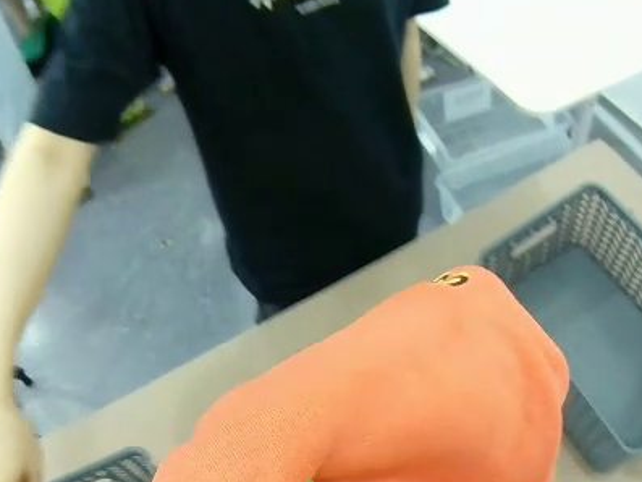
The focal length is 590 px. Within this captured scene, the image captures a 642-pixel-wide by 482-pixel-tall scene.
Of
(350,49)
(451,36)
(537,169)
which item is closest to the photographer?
(350,49)

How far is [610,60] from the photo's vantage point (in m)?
1.04

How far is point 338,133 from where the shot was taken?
70.2cm

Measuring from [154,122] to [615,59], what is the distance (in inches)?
75.70

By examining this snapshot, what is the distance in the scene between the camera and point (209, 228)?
204.3 cm

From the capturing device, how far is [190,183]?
2192mm

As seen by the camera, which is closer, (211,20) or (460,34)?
(211,20)

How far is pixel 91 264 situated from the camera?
2.03 m

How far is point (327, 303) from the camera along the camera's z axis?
809 millimetres

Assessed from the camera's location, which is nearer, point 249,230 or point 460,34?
point 249,230

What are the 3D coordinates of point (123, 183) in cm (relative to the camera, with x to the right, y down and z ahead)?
(-78.0, -23.8, 224.8)

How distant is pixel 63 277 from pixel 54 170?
5.368ft

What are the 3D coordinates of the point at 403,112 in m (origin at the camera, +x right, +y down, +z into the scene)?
(0.109, -0.167, 0.748)

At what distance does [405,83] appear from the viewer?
2.451 feet

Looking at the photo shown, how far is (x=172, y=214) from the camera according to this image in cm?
211.0

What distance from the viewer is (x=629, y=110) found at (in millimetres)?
1992

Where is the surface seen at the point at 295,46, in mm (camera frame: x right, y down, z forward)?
(-23, -207, 601)

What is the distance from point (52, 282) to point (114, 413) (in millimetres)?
1444

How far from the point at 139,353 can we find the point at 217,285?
1.109 feet

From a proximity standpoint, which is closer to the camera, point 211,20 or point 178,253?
point 211,20

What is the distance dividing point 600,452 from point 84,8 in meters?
0.72

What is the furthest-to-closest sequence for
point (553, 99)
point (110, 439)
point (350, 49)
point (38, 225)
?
1. point (553, 99)
2. point (110, 439)
3. point (350, 49)
4. point (38, 225)

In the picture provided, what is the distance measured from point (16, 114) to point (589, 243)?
183.6 cm
